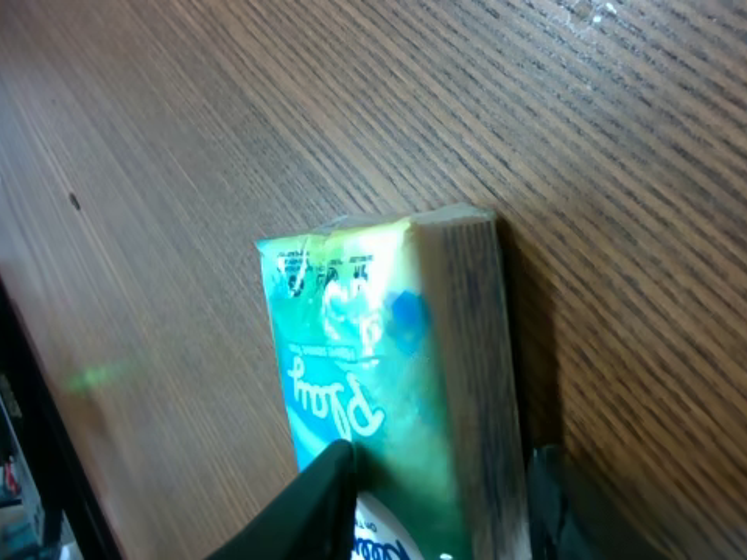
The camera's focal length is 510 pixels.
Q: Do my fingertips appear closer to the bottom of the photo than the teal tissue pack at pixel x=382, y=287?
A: yes
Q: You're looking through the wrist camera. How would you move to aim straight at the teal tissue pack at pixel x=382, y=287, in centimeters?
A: 0.9 cm to the left, 3.7 cm up
